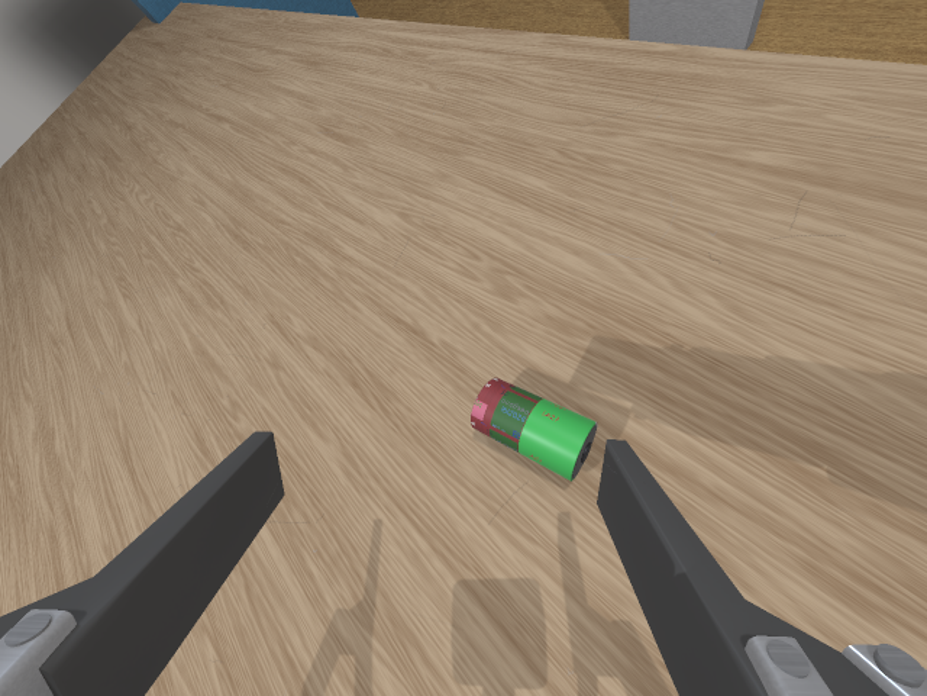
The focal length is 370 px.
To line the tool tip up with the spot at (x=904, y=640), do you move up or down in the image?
down
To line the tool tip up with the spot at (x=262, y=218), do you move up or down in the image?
up
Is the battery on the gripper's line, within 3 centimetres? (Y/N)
N
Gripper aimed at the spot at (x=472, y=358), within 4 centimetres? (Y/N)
Y
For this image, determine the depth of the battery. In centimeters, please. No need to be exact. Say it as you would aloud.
nineteen centimetres
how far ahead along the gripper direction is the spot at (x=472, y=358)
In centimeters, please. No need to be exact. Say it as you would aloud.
fourteen centimetres
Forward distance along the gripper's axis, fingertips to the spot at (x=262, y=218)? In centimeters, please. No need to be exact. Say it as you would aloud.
thirty-five centimetres
